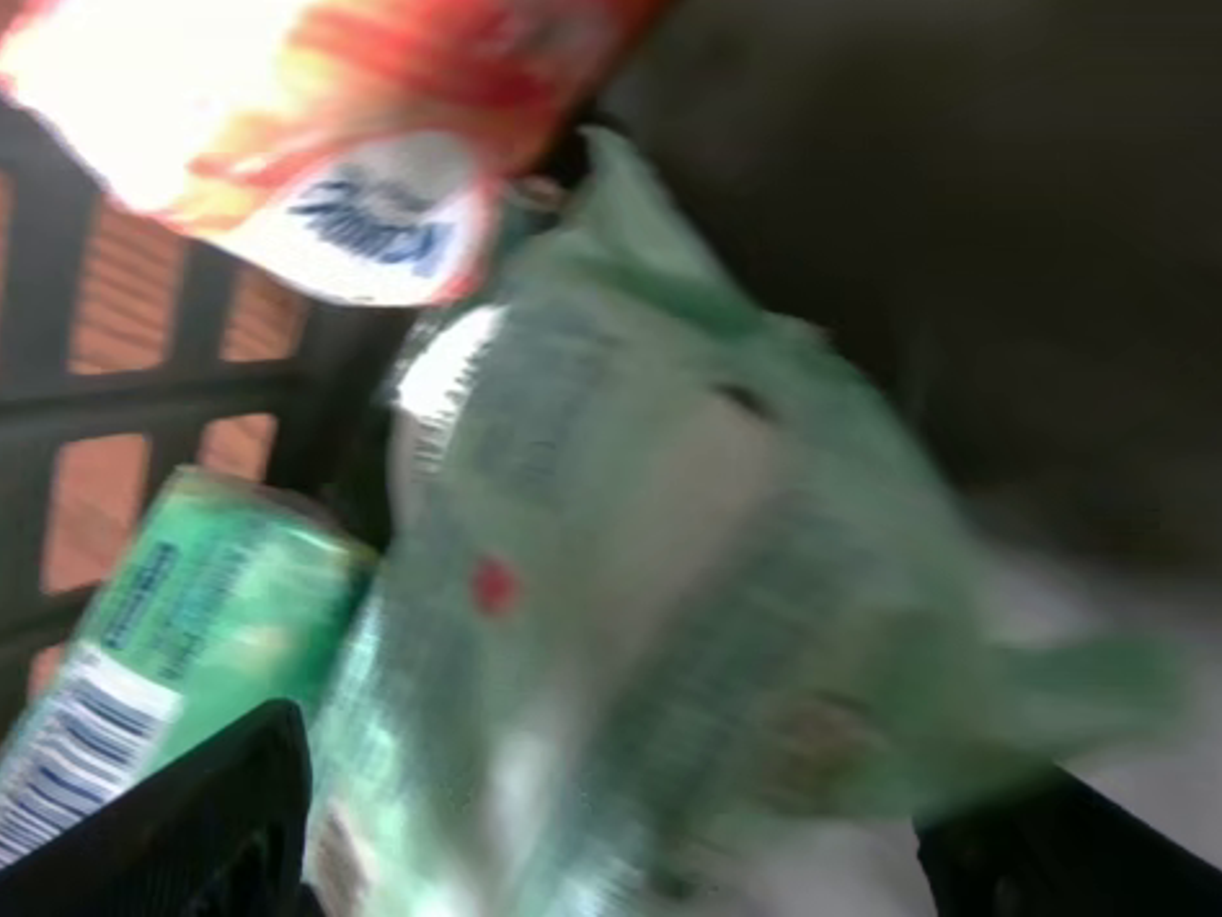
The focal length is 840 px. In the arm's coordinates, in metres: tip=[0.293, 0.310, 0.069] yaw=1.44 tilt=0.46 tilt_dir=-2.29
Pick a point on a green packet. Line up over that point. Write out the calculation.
Green packet: pixel (210, 634)
Going straight down, the gripper lands at: (594, 749)
Gap right in the image: about -0.052 m
Gap up in the image: about 0.006 m
Image right, in the arm's axes = (cos(yaw), sin(yaw)) = (cos(1.44), sin(1.44)) = (0.130, 0.991)
Image up, in the arm's axes = (-sin(yaw), cos(yaw)) = (-0.991, 0.130)
Move = gap right * image right + gap up * image up = -0.052 * (0.130, 0.991) + 0.006 * (-0.991, 0.130) = (-0.013, -0.051) m
Target = tip + move = (0.293, 0.310) + (-0.013, -0.051) = (0.280, 0.259) m
Distance to move = sqrt((-0.013)^2 + (-0.051)^2) = 0.053 m
Lined up already (within 0.02 m)? 0.053 >= 0.02, so no
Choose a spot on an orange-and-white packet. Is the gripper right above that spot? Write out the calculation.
Orange-and-white packet: pixel (313, 120)
Going straight down, the gripper lands at: (594, 749)
Gap right in the image: about -0.033 m
Gap up in the image: about 0.069 m
Image right, in the arm's axes = (cos(yaw), sin(yaw)) = (cos(1.44), sin(1.44)) = (0.130, 0.991)
Image up, in the arm's axes = (-sin(yaw), cos(yaw)) = (-0.991, 0.130)
Move = gap right * image right + gap up * image up = -0.033 * (0.130, 0.991) + 0.069 * (-0.991, 0.130) = (-0.073, -0.024) m
Target = tip + move = (0.293, 0.310) + (-0.073, -0.024) = (0.220, 0.286) m
Distance to move = sqrt((-0.073)^2 + (-0.024)^2) = 0.077 m
Lined up (within 0.02 m)? 0.077 >= 0.02, so no
